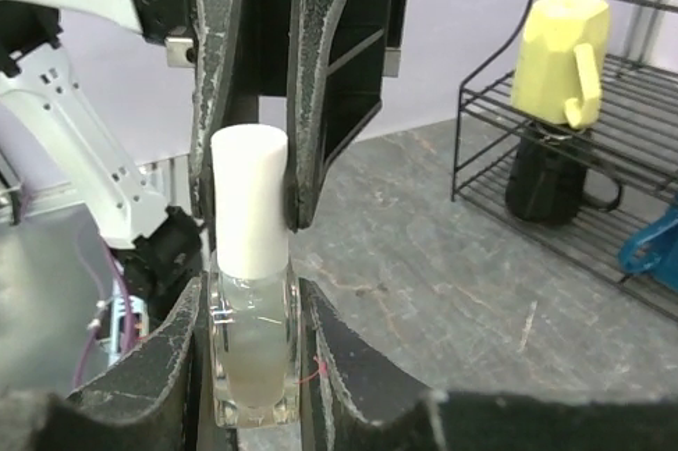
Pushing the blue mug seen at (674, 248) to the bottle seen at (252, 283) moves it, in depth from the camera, closer
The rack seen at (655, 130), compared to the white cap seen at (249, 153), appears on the right side in the image.
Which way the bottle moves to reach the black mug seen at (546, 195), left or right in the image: right.
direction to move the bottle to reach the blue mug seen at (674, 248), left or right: right
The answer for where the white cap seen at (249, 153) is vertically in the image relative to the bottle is up.
